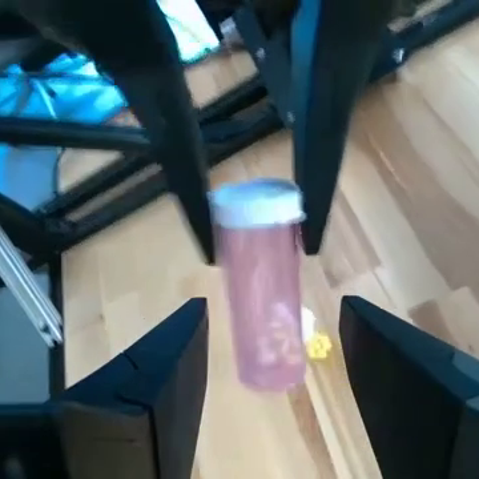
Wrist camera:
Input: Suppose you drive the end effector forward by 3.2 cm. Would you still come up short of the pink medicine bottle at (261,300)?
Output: no
